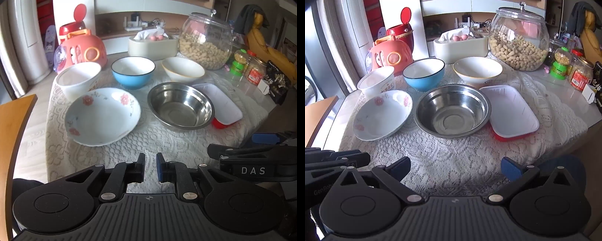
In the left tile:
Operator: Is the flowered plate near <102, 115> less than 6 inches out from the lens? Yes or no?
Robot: No
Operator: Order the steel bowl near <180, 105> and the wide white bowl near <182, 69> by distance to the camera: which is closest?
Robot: steel bowl
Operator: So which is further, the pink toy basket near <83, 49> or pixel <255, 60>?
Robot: pixel <255, 60>
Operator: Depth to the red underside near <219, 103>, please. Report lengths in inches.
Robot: 16.7
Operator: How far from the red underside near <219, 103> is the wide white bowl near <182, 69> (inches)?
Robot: 7.6
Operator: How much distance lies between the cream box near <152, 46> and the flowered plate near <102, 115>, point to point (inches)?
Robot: 14.5
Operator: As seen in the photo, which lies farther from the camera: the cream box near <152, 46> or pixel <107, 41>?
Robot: pixel <107, 41>
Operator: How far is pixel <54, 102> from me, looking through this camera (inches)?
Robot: 14.9
